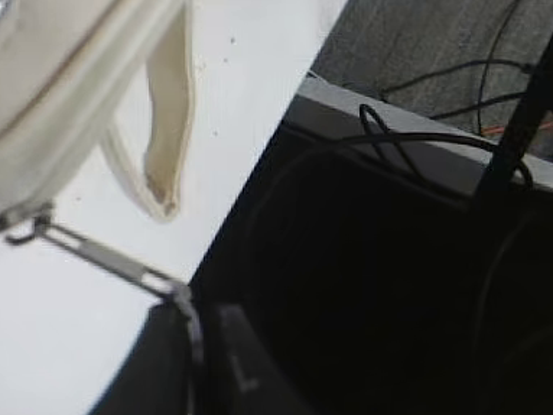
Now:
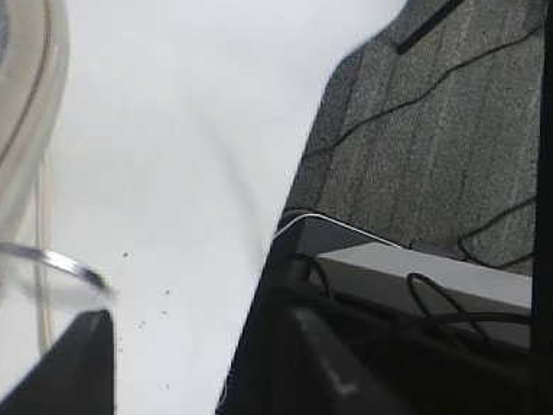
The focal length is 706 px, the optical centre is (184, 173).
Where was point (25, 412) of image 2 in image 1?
on the gripper
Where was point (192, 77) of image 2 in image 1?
out of view
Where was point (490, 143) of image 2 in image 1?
out of view
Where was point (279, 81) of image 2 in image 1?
out of view
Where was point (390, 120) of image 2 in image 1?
out of view
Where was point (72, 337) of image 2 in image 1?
on the gripper
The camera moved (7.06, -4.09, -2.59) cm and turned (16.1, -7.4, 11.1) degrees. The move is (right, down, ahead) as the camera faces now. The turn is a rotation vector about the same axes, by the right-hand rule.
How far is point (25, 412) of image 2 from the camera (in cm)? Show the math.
In image 1: it moves with the camera, so can't triangulate
Depth by eye: about 8.5 cm
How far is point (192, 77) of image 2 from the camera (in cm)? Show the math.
In image 1: out of view, so can't triangulate
Depth by eye: about 33.0 cm
